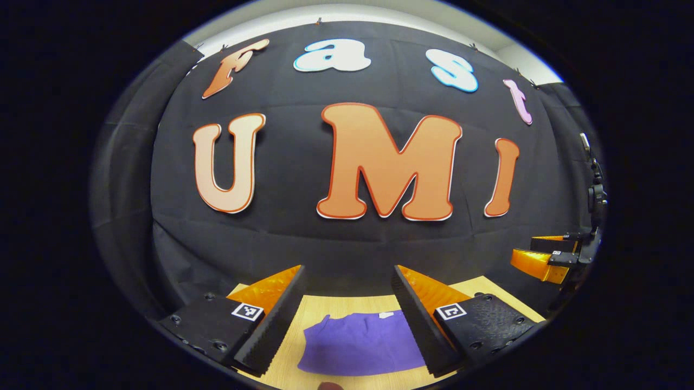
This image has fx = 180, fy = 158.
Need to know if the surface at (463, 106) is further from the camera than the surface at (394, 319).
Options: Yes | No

No

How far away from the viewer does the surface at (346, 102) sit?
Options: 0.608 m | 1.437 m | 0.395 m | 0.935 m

0.395 m

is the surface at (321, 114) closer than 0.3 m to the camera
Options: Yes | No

No

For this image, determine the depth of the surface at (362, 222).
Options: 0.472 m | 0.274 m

0.472 m

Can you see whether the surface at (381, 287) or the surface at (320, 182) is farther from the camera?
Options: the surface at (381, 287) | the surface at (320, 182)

the surface at (381, 287)

